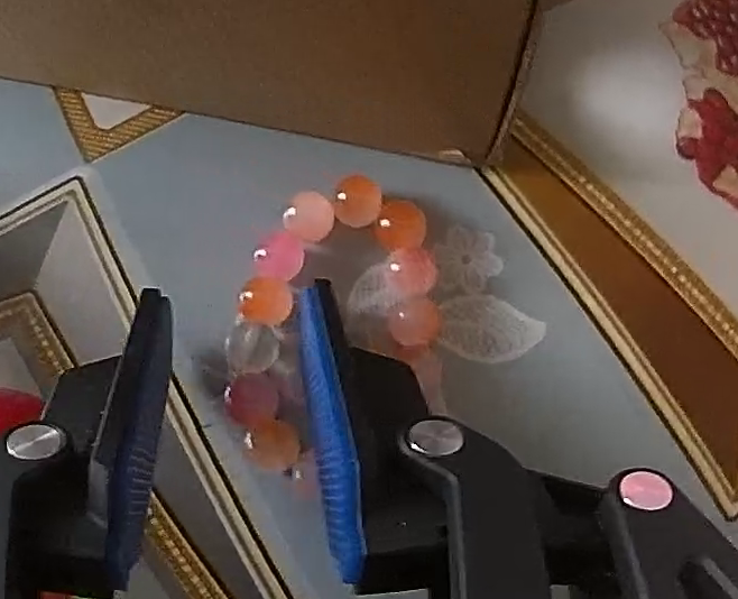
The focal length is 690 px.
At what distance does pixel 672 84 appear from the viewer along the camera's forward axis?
151 millimetres

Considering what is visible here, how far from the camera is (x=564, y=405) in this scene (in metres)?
0.14

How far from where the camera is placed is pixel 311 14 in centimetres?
10.6

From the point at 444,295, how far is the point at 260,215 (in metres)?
0.04

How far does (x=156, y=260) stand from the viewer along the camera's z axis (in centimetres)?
15.1

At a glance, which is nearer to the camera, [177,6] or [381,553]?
[381,553]

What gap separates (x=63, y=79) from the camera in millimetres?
152

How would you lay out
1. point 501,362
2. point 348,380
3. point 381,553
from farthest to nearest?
point 501,362 → point 348,380 → point 381,553

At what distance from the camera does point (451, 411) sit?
137 mm

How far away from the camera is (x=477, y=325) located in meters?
0.14

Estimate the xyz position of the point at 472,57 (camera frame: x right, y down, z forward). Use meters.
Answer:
(0.018, -0.040, 0.110)

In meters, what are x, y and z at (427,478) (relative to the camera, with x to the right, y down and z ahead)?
(0.008, 0.023, 0.085)

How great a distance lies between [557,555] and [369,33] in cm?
8.5

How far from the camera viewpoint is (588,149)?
0.487ft

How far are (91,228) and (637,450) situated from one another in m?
0.13

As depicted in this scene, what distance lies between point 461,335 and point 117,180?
9.0cm

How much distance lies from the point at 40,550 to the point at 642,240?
127 mm

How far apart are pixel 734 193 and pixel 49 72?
6.67 inches

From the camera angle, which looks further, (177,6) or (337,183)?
(337,183)

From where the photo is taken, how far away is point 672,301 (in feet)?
0.46

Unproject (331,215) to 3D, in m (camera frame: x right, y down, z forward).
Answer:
(-0.008, -0.018, 0.147)

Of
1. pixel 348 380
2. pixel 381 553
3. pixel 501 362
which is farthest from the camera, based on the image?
pixel 501 362
